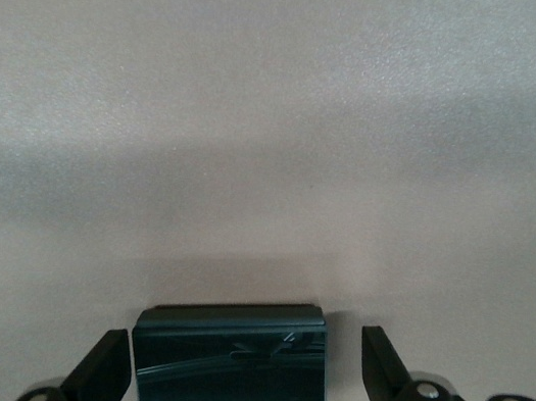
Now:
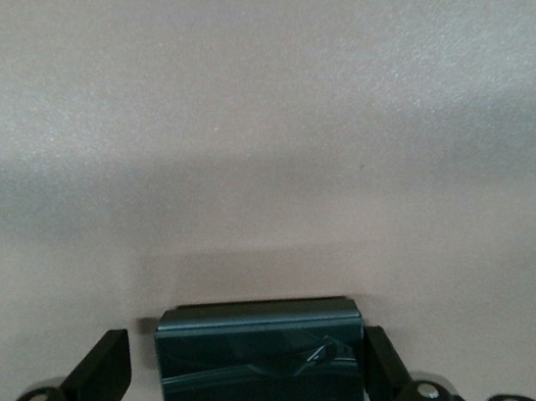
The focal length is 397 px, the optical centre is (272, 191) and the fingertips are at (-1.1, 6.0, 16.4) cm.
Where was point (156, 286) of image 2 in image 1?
[139, 282]
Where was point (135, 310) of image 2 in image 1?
[119, 305]
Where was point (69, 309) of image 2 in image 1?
[60, 300]
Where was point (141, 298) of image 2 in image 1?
[125, 293]
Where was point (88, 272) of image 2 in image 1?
[79, 262]
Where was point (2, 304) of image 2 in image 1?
out of view
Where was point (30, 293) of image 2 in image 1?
[23, 282]
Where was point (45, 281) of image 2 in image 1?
[40, 268]
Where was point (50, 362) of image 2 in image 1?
[42, 353]
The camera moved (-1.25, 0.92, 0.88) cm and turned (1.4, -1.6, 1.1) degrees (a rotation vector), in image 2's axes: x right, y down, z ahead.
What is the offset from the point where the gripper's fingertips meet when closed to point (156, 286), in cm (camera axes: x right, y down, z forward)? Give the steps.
Match in image 1: (139, 282)
Lens distortion: small
With the camera's turn undone = (139, 282) rotated by (-1.4, 1.6, -1.1) degrees = (152, 294)
Disparity in y = 294 − 286 = 8 px, too small to triangulate
Depth ≈ 14.4 cm
Right of the camera = (x − centre x) × depth / focal length = (156 − 272) × 14.4 / 397 = -4.2 cm
Down from the camera = (y − centre y) × depth / focal length = (286 − 191) × 14.4 / 397 = 3.4 cm
From the fingertips = (right, down, depth) − fingertips = (-4.2, 3.4, 14.4) − (-1.1, 6.0, 16.4) = (-3.1, -2.6, -2.0) cm
Between the fingers? no
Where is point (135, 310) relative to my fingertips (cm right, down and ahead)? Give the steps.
Match in image 1: (119, 305)
Lens distortion: small
With the camera's turn undone = (119, 305) rotated by (-1.4, 1.6, -1.1) degrees = (133, 317)
Disparity in y = 317 − 310 = 7 px, too small to triangulate
Depth ≈ 14.5 cm
Right of the camera = (x − centre x) × depth / focal length = (135 − 272) × 14.5 / 397 = -5.0 cm
Down from the camera = (y − centre y) × depth / focal length = (310 − 191) × 14.5 / 397 = 4.3 cm
From the fingertips = (right, down, depth) − fingertips = (-5.0, 4.3, 14.5) − (-1.1, 6.0, 16.4) = (-3.9, -1.7, -1.9) cm
Between the fingers? no
